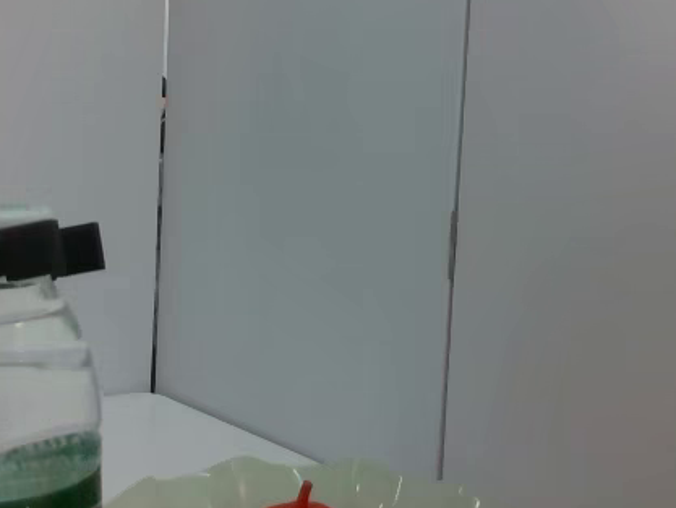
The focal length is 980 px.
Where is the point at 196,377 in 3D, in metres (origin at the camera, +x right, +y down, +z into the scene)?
(-0.133, 0.116, 0.937)

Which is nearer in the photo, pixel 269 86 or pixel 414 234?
pixel 414 234

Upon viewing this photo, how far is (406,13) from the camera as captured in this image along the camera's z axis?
699 millimetres

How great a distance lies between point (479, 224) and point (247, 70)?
301mm

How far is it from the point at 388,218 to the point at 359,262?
0.157ft

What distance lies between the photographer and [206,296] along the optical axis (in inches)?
36.20

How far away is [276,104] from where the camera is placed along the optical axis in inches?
32.44

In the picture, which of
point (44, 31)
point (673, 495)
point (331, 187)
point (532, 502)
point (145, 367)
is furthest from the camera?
point (145, 367)

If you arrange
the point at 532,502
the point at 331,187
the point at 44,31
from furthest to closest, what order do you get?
the point at 44,31
the point at 331,187
the point at 532,502

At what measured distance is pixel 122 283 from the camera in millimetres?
965

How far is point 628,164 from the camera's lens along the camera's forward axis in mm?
560

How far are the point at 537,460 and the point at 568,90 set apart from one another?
233 mm

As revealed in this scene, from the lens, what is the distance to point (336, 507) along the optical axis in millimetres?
596

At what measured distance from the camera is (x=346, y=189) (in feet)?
2.489

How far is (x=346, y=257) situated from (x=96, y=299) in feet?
1.001

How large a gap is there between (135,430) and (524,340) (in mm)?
386

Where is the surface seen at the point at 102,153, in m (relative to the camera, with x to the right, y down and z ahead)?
(-0.221, -0.095, 0.934)

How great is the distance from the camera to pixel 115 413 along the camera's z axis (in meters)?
0.915

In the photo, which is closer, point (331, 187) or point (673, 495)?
point (673, 495)

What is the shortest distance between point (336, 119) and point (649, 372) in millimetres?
323

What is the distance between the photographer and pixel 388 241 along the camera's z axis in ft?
2.372

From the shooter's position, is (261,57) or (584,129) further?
(261,57)

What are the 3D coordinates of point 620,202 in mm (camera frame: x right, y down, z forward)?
(164, -30, 566)
